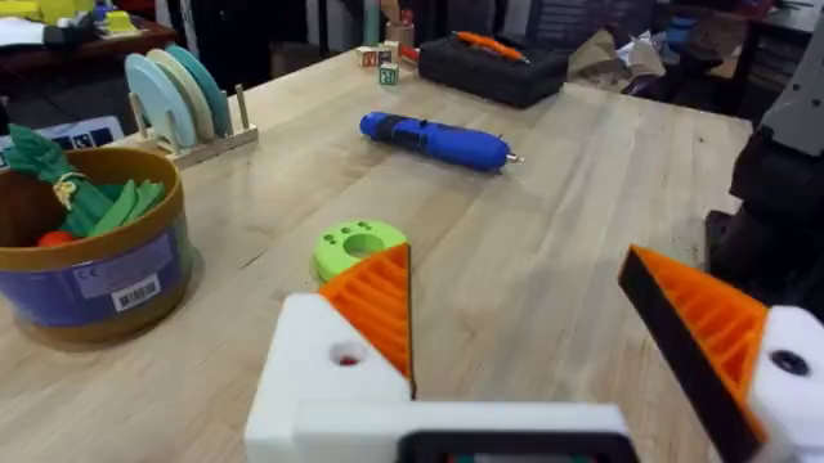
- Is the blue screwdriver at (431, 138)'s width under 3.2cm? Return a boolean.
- False
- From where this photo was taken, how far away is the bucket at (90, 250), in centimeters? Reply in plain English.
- From where the picture was taken, the bucket at (90, 250) is about 29.2cm away.
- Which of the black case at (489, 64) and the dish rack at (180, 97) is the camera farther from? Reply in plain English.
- Of the black case at (489, 64) and the dish rack at (180, 97), the more distant from the viewpoint is the black case.
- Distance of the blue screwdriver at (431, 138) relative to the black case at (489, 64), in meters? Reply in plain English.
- Measured point to point, the black case at (489, 64) and the blue screwdriver at (431, 138) are 0.267m apart.
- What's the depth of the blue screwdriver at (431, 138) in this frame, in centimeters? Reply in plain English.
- The range from the camera to the blue screwdriver at (431, 138) is 59.8cm.
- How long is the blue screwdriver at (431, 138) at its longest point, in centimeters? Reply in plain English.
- The estimate for the length of the blue screwdriver at (431, 138) is 21.8cm.
